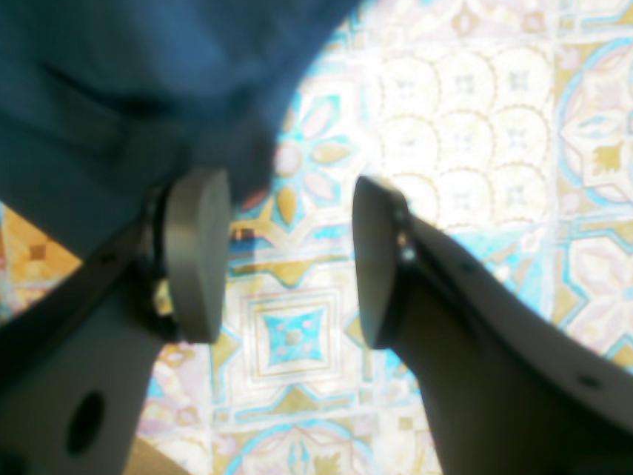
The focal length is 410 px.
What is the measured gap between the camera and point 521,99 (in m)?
0.209

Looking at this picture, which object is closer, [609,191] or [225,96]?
[225,96]

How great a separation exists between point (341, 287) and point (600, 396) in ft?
0.515

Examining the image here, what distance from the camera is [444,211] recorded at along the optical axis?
0.211m

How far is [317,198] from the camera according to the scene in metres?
0.201

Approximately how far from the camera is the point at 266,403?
210mm

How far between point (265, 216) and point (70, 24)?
0.403 ft

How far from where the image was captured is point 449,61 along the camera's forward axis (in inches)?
7.93

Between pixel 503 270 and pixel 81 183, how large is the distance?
21.5 centimetres

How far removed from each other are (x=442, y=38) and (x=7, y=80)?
204mm

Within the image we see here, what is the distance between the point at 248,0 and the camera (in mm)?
182

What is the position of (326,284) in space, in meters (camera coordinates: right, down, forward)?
(0.004, 0.024, 0.207)

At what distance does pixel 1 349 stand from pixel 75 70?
16.1cm

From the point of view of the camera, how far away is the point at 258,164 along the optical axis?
0.194 meters

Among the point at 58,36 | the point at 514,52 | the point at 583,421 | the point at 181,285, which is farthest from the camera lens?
the point at 514,52

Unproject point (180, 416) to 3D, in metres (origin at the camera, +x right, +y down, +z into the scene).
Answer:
(-0.070, 0.091, 0.203)

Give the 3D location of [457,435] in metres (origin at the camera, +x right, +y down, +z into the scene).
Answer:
(0.026, 0.036, 0.078)

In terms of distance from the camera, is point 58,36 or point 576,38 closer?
point 58,36

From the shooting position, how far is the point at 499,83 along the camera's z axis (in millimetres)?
206

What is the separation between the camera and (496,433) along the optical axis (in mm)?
66

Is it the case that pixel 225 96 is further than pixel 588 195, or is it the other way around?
pixel 588 195

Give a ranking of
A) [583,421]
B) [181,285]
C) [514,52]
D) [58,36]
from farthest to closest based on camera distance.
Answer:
[514,52] > [58,36] > [181,285] > [583,421]

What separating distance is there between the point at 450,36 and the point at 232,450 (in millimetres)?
235
